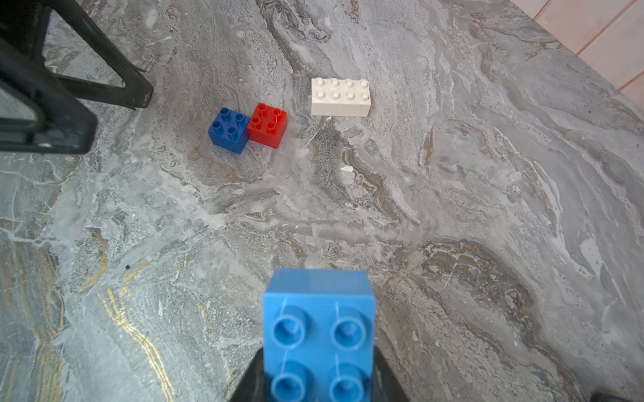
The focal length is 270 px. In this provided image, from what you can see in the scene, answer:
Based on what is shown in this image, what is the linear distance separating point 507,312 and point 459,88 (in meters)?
0.25

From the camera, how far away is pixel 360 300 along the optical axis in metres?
0.08

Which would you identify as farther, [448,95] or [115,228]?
[448,95]

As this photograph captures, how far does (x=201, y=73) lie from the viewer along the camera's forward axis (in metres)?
0.32

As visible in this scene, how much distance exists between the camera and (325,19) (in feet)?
1.21

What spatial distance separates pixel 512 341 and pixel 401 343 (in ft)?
0.33

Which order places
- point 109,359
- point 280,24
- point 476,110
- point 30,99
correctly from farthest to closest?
1. point 280,24
2. point 476,110
3. point 109,359
4. point 30,99

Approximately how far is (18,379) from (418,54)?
0.49m

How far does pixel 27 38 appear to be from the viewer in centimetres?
13.3

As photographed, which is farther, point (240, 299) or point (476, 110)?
point (476, 110)

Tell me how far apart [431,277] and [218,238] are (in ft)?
0.66

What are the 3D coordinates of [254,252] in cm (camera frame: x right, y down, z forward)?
(-6.2, 4.4, 24.3)

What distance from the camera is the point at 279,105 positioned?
31.0 centimetres

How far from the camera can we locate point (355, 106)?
29.5 centimetres

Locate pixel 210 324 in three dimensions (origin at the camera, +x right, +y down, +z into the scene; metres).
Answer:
(-0.092, 0.095, 0.217)

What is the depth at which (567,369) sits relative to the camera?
22.7 centimetres

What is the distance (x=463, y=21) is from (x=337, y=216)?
0.34 meters

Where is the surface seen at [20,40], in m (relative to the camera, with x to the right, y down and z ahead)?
(-0.146, -0.072, 0.130)

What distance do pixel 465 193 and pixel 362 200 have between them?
0.365ft

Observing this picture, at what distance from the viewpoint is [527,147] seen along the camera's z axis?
1.030 ft

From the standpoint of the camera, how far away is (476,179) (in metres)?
0.29

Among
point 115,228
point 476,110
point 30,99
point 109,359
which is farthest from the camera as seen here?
point 476,110

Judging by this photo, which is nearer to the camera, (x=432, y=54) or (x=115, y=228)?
(x=115, y=228)
